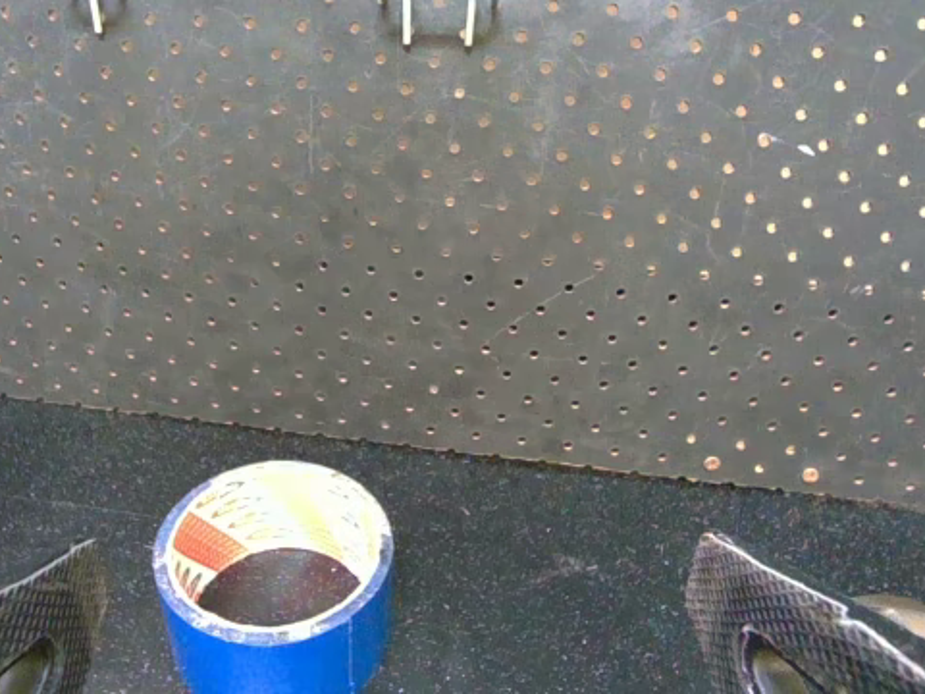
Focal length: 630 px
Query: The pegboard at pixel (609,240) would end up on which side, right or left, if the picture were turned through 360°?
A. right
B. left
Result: A
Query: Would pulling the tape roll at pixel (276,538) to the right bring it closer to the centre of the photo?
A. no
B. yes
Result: B
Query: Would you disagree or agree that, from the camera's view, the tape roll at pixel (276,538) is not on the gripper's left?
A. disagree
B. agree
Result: A
